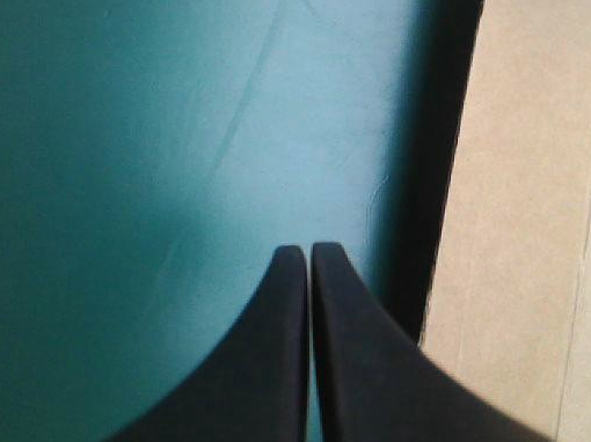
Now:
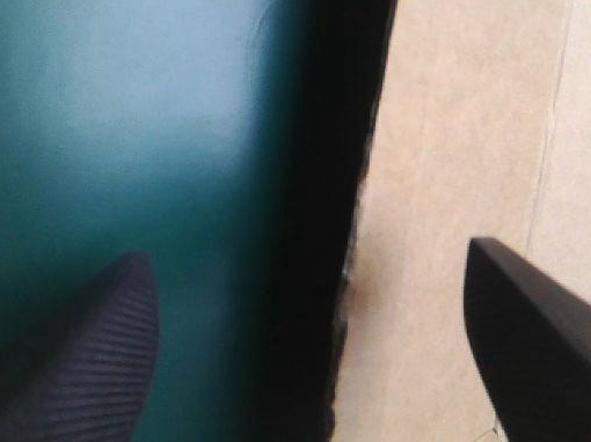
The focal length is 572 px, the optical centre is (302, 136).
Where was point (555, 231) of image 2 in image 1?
out of view
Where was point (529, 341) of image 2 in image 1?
on the gripper
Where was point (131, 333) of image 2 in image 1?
on the gripper
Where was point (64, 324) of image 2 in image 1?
on the gripper
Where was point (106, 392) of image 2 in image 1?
on the gripper
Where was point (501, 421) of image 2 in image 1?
on the gripper
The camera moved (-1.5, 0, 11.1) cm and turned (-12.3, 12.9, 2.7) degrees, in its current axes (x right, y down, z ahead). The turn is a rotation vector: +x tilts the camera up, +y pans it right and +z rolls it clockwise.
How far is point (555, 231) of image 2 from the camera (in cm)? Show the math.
Same point in image 1: out of view, so can't triangulate
Depth by eye ≈ 21.3 cm
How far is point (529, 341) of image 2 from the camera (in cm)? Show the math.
Same point in image 1: it moves with the camera, so can't triangulate
Depth by eye ≈ 9.0 cm
